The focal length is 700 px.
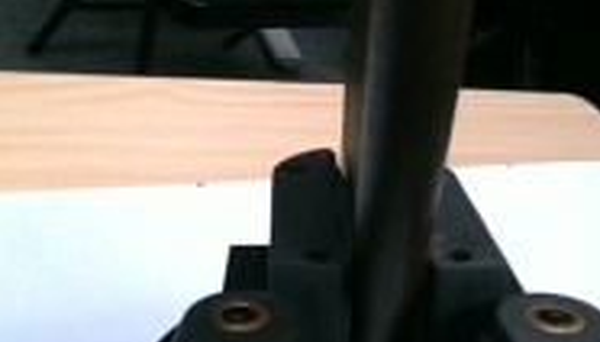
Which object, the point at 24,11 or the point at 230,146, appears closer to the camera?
the point at 230,146

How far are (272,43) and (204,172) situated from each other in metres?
1.218

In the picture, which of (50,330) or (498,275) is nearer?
(498,275)

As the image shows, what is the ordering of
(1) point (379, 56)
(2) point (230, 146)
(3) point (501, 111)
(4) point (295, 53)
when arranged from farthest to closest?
(4) point (295, 53), (3) point (501, 111), (2) point (230, 146), (1) point (379, 56)

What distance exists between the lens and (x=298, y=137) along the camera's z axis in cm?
40.9

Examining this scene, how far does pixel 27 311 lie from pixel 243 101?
20.0cm

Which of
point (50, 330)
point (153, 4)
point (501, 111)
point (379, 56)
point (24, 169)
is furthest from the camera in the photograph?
point (153, 4)

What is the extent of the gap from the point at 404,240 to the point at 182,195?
0.247m

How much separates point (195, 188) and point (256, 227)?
0.033 metres

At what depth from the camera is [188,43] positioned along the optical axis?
4.861 feet

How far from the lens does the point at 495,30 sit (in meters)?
1.407

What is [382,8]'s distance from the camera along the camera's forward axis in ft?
0.220

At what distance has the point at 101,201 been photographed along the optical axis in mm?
298

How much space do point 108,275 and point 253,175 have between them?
4.61 inches

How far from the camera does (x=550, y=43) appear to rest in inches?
54.03

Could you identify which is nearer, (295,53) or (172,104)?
(172,104)

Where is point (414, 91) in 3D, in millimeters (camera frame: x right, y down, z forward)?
(11, -8, 69)

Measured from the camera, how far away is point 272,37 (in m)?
1.564

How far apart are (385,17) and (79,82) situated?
0.334m

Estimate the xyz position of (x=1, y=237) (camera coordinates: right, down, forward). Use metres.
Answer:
(-0.114, 0.025, 0.268)

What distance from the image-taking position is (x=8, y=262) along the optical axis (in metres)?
0.261

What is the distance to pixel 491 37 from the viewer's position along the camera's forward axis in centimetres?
140.0

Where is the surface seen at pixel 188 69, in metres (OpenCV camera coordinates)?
(-0.223, -0.203, 1.424)
